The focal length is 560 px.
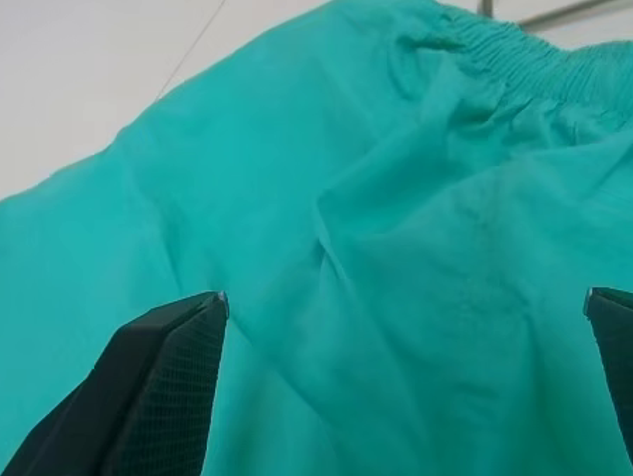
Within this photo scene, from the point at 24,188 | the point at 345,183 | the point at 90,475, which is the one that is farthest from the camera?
the point at 24,188

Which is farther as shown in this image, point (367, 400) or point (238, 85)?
point (238, 85)

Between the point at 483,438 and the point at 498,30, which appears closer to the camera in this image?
the point at 483,438

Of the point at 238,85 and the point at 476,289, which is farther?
the point at 238,85

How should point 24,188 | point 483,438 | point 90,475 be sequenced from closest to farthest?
point 90,475
point 483,438
point 24,188

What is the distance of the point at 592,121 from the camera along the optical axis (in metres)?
0.19

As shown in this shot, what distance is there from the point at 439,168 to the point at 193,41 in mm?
190

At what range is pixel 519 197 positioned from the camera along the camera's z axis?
0.17 meters

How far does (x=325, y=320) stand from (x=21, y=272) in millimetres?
131

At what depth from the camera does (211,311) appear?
9.8 cm

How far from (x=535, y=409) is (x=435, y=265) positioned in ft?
0.17

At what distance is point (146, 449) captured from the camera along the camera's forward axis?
0.07 metres

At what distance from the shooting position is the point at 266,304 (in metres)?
0.18

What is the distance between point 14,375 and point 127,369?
155mm

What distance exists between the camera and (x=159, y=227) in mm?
219

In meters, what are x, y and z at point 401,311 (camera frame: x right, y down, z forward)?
(0.026, 0.022, 0.165)

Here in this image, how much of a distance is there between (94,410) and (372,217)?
139 mm

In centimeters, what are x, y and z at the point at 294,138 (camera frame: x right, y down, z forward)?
(-0.8, -3.9, 22.3)

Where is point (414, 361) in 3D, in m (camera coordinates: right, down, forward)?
(0.028, 0.035, 0.155)

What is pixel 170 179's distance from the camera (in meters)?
0.23

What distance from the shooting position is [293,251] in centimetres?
19.2

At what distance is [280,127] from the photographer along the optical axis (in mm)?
228

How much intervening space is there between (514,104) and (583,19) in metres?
0.08
